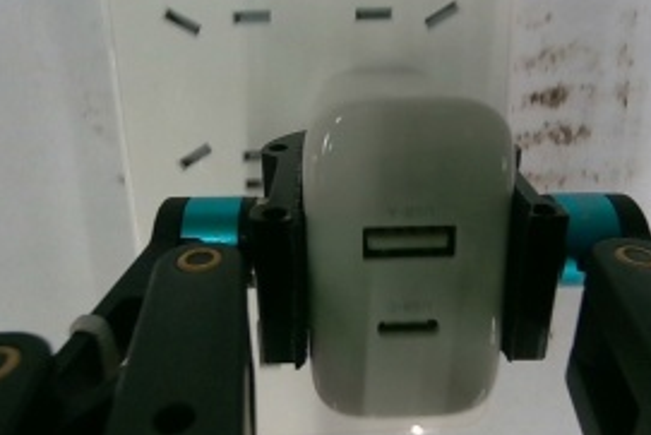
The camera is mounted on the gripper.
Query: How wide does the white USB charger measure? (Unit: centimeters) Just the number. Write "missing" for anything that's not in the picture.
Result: 3.2
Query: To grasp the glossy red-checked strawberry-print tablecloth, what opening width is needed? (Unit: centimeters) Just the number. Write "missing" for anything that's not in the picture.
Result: missing
